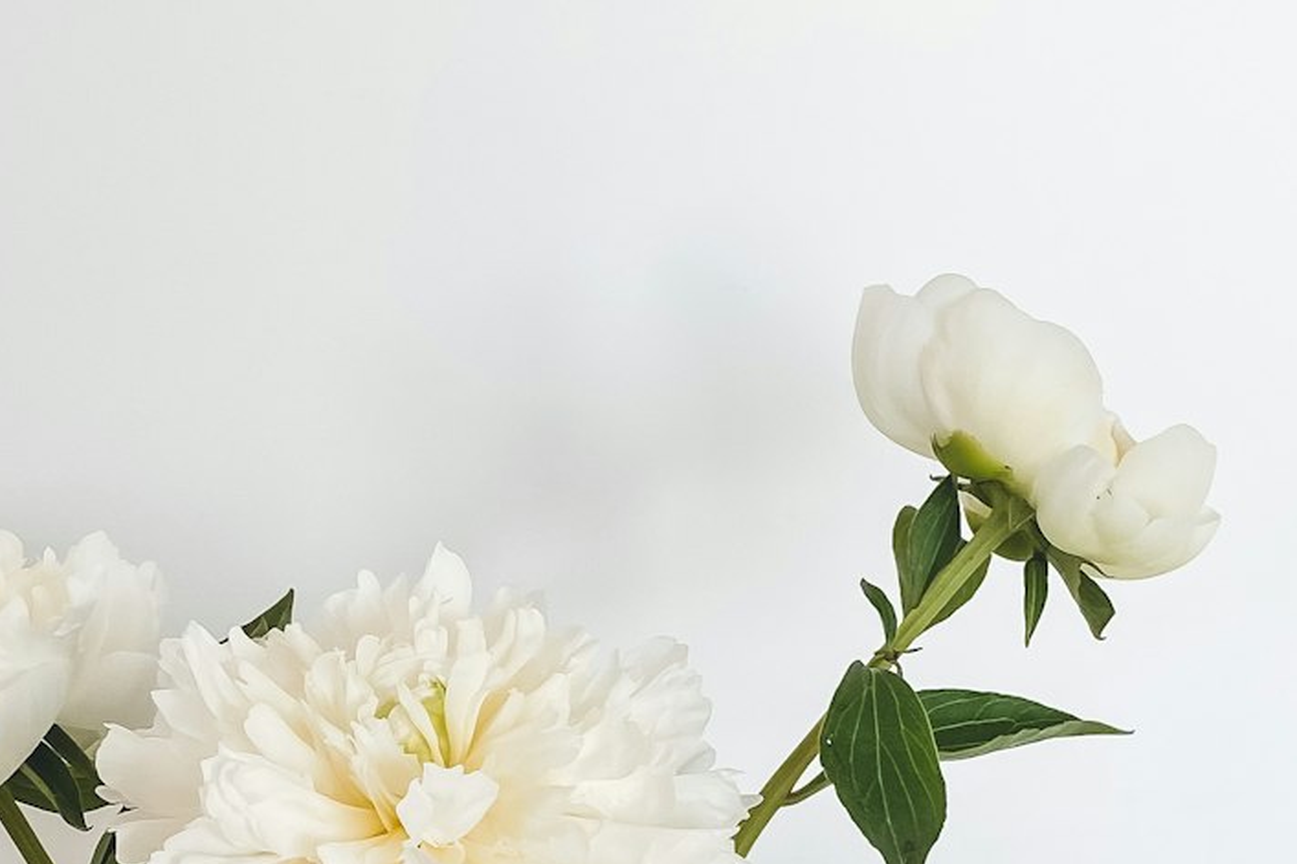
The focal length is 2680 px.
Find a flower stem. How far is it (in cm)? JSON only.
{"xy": [808, 754], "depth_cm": 63.1}
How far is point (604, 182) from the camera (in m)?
0.765
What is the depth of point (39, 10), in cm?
71.5
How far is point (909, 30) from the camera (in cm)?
78.2
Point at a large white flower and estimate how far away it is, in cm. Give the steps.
Position in the image: (419, 846)
Edges: (125, 859), (732, 826)
Apparent size = sqrt((732 - 125)**2 + (859 - 826)**2) = 608 px
Physical size ~ 12.3 cm
Distance from the camera = focal length * physical size / apparent size = 2680 * 12.3 / 608 = 54.2 cm
